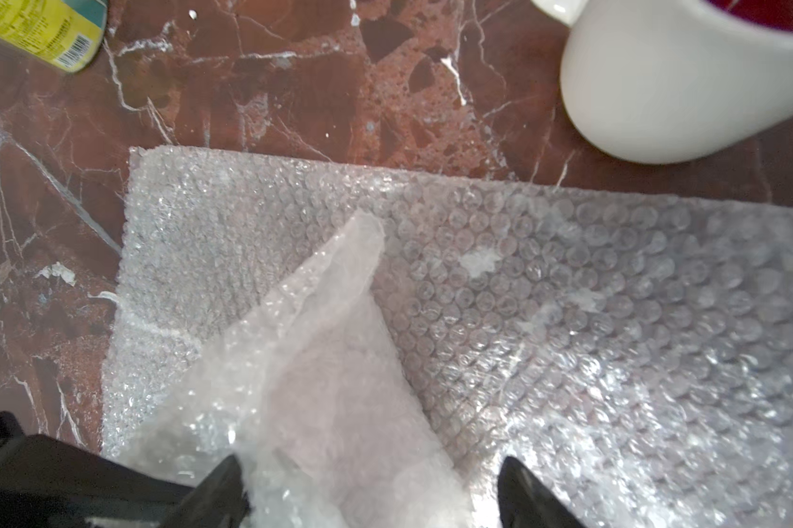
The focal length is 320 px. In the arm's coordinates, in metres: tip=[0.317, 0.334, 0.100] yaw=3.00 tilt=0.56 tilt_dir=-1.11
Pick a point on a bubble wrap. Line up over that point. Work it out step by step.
Bubble wrap: at (611, 331)
Where the gripper would land: (422, 383)
Error right in the picture ≈ 0.087 m
Error up in the picture ≈ 0.032 m
Picture right, in the arm's axes = (cos(yaw), sin(yaw)) = (cos(3.00), sin(3.00)) = (-0.990, 0.141)
Picture up, in the arm's axes = (-sin(yaw), cos(yaw)) = (-0.141, -0.990)
Move = error right × picture right + error up × picture up = 0.087 × (-0.990, 0.141) + 0.032 × (-0.141, -0.990) = (-0.091, -0.019) m
New position = tip + move = (0.317, 0.334) + (-0.091, -0.019) = (0.226, 0.315) m
Length of the move = √((-0.091)² + (-0.019)²) = 0.093 m
Lined up already (within 0.02 m)? 0.093 ≥ 0.02, so no
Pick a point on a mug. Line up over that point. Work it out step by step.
Mug: at (677, 78)
Where the gripper would land: (422, 383)
Error right in the picture ≈ 0.083 m
Error up in the picture ≈ 0.107 m
Picture right, in the arm's axes = (cos(yaw), sin(yaw)) = (cos(3.00), sin(3.00)) = (-0.990, 0.141)
Picture up, in the arm's axes = (-sin(yaw), cos(yaw)) = (-0.141, -0.990)
Move = error right × picture right + error up × picture up = 0.083 × (-0.990, 0.141) + 0.107 × (-0.141, -0.990) = (-0.097, -0.094) m
New position = tip + move = (0.317, 0.334) + (-0.097, -0.094) = (0.220, 0.240) m
Length of the move = √((-0.097)² + (-0.094)²) = 0.135 m
Lined up already (within 0.02 m)? 0.135 ≥ 0.02, so no
